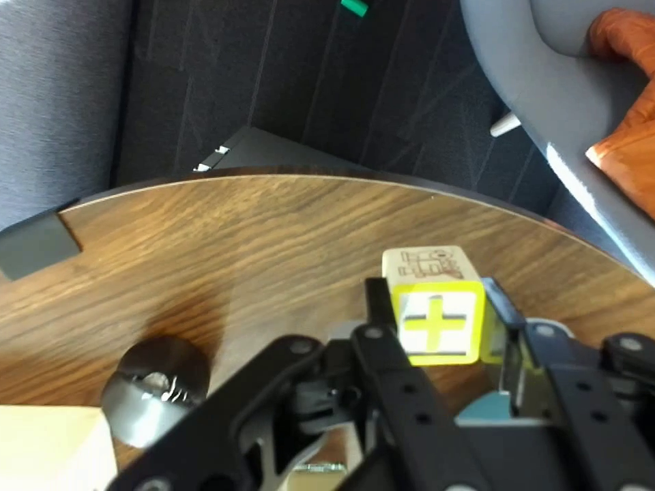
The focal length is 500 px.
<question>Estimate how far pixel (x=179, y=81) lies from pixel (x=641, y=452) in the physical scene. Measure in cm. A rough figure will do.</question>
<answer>133</answer>
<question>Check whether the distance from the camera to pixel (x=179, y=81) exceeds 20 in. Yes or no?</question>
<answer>yes</answer>
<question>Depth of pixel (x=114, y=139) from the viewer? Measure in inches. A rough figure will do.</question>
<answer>47</answer>
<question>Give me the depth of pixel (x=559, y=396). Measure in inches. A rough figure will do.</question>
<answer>4</answer>
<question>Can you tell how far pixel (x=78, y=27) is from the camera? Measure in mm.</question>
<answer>913</answer>
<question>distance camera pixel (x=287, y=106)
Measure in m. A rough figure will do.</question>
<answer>1.27</answer>
